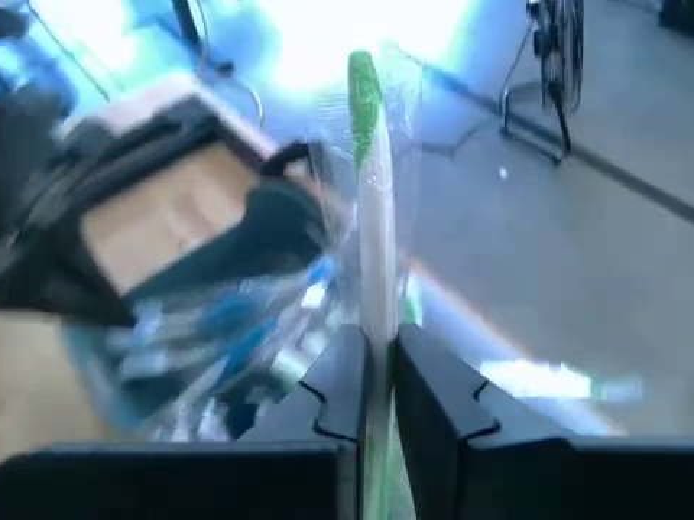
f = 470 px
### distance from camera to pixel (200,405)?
approx. 27.9 centimetres

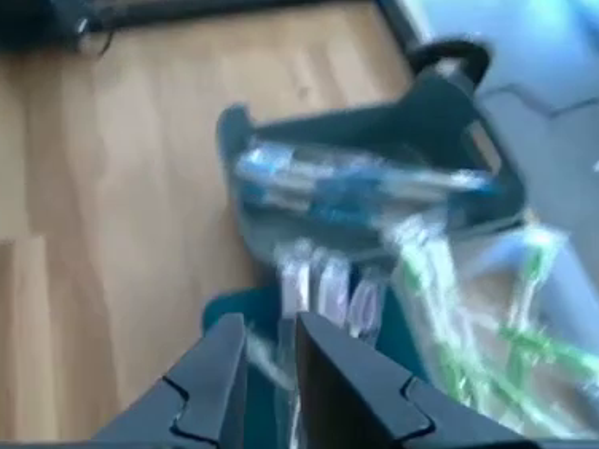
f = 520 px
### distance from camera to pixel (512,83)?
approx. 182.4 centimetres

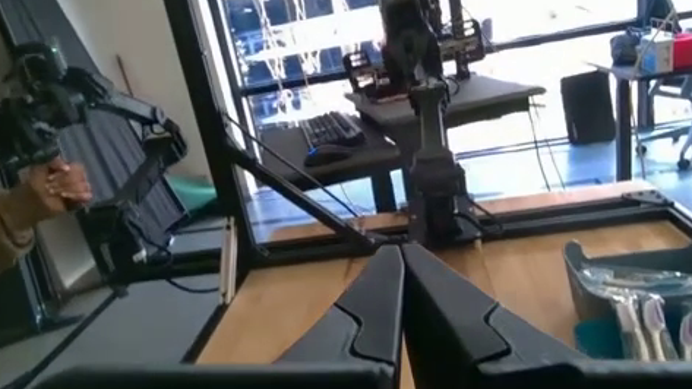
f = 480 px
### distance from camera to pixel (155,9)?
approx. 337.4 centimetres

